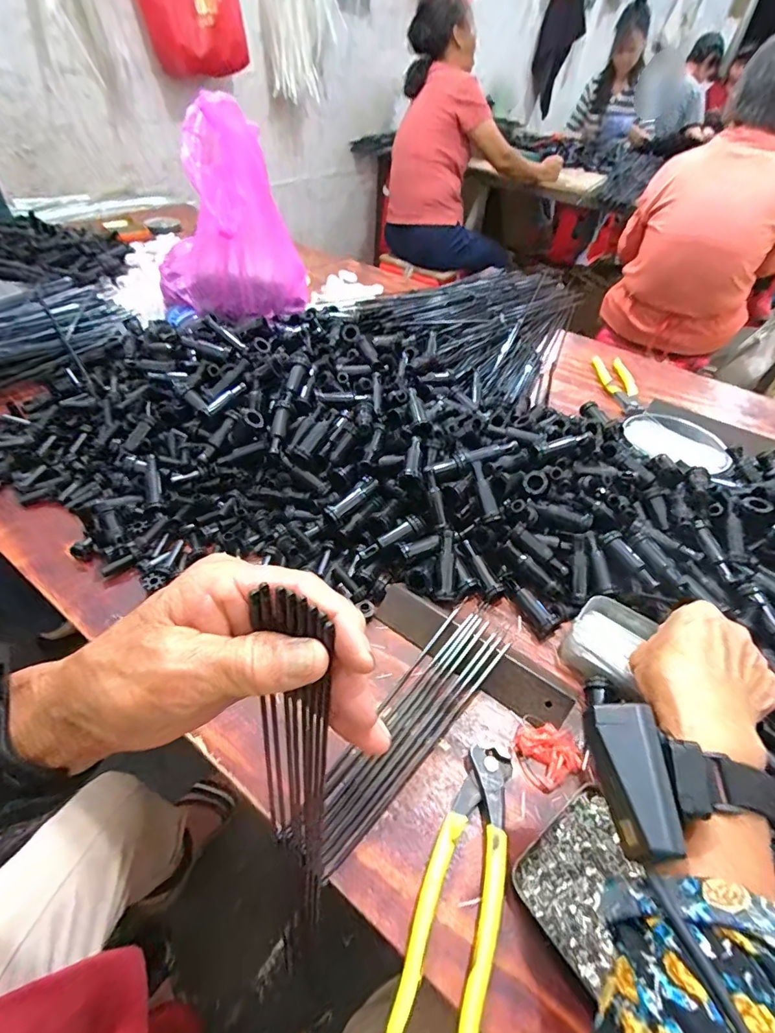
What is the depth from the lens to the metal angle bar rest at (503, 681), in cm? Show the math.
Edge pixels: (385, 594), (567, 716)
Actual span parallel to the image plane: about 18.7 cm
Span in the image = sqrt((567 - 385)^2 + (716 - 594)^2) = 219 px
Focal length: about 480 px
Depth = focal length * actual span / span in the image = 480 * 18.7 / 219 = 41.0 cm
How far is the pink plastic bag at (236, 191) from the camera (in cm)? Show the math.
Edge pixels: (217, 91), (239, 322)
Actual span parallel to the image plane: about 34.2 cm
Span in the image = sqrt((239 - 217)^2 + (322 - 91)^2) = 232 px
Depth = focal length * actual span / span in the image = 480 * 34.2 / 232 = 70.8 cm
